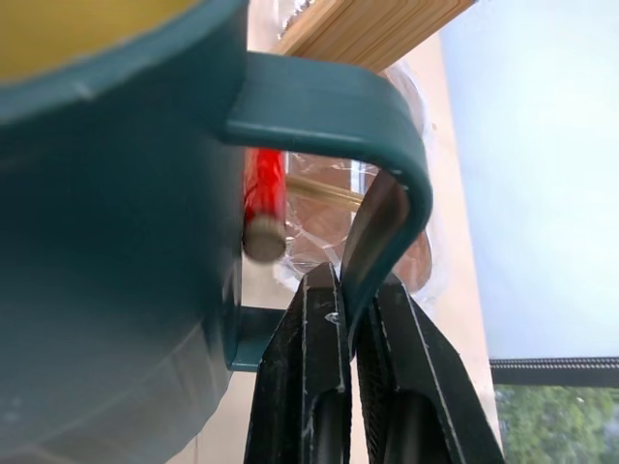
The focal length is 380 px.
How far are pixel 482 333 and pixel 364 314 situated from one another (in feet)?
1.533

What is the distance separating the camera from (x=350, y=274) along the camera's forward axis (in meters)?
0.072

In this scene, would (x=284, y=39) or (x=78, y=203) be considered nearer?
(x=78, y=203)

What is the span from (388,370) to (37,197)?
0.054 metres

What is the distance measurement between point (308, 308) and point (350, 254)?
0.044ft

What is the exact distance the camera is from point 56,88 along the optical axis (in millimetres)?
39

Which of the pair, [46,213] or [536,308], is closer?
[46,213]

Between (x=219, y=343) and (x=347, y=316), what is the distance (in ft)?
0.114

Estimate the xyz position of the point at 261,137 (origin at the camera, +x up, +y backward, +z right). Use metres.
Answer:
(0.011, -0.044, -0.005)

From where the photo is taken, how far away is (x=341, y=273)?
0.077 meters

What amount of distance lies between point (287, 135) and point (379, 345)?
40mm

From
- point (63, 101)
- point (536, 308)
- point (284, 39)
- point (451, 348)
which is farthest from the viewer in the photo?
point (536, 308)

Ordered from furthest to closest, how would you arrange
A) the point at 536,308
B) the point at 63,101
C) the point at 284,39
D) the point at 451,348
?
the point at 536,308
the point at 284,39
the point at 451,348
the point at 63,101

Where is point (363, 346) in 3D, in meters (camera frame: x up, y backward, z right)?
(-0.023, -0.077, 0.012)

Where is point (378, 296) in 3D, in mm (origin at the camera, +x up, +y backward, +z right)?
(-12, -72, 14)

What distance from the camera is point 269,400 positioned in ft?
0.198

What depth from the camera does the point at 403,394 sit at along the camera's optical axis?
5.8 centimetres

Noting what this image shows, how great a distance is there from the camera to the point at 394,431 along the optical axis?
0.062 meters

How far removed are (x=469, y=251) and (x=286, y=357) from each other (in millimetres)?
502

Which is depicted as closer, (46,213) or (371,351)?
(46,213)

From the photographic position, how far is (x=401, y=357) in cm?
6.1

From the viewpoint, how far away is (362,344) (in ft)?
0.255

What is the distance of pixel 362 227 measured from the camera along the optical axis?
6.9cm
